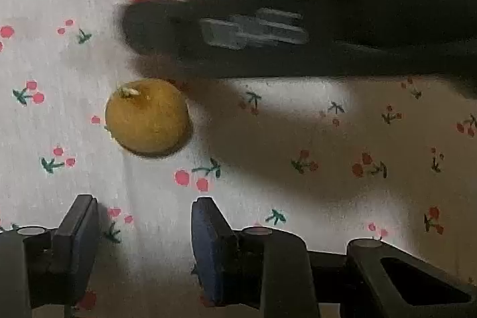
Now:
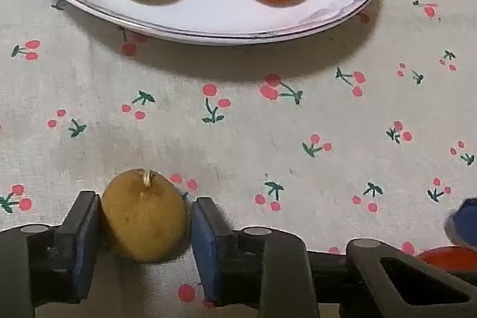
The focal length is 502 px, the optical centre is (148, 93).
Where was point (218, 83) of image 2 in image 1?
hidden
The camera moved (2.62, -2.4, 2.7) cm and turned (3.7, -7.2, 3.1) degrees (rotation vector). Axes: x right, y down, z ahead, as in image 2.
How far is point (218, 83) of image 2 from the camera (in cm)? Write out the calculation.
In image 1: hidden, so can't triangulate
Estimated depth ≈ 21.1 cm
